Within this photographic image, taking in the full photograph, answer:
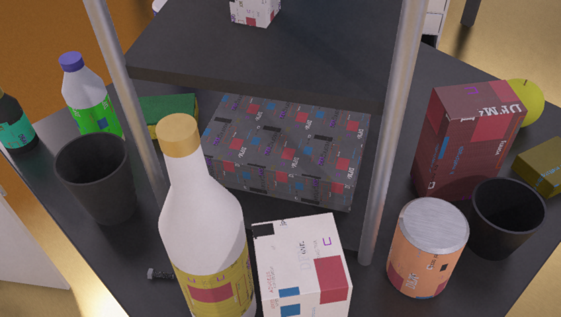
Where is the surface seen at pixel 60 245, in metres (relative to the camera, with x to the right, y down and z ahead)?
(-0.784, 0.310, 1.697)

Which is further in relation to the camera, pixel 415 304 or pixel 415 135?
pixel 415 135

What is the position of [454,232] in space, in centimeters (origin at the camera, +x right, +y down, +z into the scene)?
(18.4, 7.8, 50.1)

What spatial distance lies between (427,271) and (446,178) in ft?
0.50

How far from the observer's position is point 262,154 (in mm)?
634

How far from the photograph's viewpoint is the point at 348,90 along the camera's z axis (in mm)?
426

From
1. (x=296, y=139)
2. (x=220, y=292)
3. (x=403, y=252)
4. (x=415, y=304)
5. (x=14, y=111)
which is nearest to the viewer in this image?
(x=220, y=292)

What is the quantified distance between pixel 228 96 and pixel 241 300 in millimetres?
329

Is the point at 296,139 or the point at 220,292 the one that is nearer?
the point at 220,292

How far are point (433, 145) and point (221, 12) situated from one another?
0.996ft

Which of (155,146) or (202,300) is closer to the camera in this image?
(202,300)

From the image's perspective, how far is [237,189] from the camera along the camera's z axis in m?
0.67

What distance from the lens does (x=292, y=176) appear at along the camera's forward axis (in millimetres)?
612

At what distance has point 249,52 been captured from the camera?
1.539 feet

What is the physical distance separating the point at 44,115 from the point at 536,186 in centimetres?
208.4

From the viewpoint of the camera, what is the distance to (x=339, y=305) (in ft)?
1.27

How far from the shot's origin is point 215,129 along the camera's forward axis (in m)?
0.67

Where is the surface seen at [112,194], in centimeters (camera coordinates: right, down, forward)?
(-21.3, 4.6, 60.1)

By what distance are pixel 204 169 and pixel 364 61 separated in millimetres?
190

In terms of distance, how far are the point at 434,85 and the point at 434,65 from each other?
0.196 feet

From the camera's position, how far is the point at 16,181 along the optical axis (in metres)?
1.90

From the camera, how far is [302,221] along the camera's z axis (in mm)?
407

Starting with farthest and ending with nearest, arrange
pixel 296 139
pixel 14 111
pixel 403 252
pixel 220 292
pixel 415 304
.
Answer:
pixel 14 111, pixel 296 139, pixel 415 304, pixel 403 252, pixel 220 292
